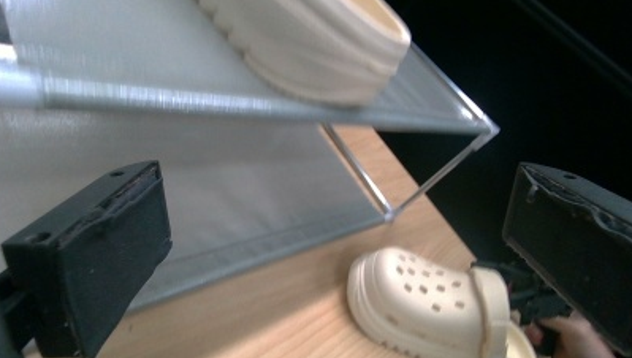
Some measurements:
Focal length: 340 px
As far as I can tell, the point at 540,135 is 41.2 in from the camera.
The point at 51,176 sits 10.8 in from the camera.
Looking through the camera, the loose clog at 431,309 is about 13.4 in away.
The point at 475,163 is farther from the camera than the point at 7,113 by 34.6 in.
Depth-wise, of the point at 388,238 and the point at 227,352, the nearer is the point at 227,352.
The range from the camera to the point at 320,15 is 6.9 in.
